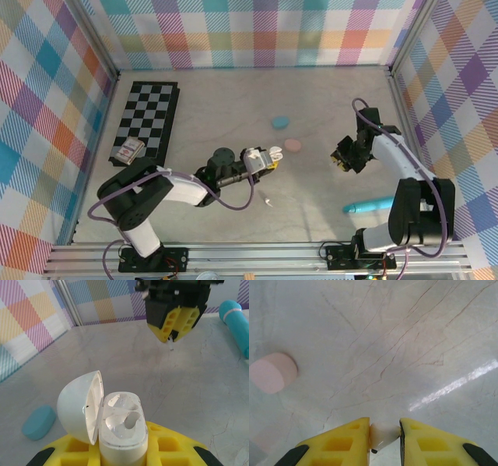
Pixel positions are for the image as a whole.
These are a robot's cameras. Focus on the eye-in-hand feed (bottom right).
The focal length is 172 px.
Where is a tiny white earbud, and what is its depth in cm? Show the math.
Location: (384, 435)
Edge pixels: (385, 423), (385, 446)
Apparent span = 446 − 423 = 23 px
Actual span ≈ 1.1 cm
Depth = focal length × actual span ÷ apparent span = 172 × 1.1 ÷ 23 = 8.2 cm
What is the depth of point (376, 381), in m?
0.167
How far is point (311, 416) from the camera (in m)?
0.239
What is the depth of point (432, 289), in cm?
11.4
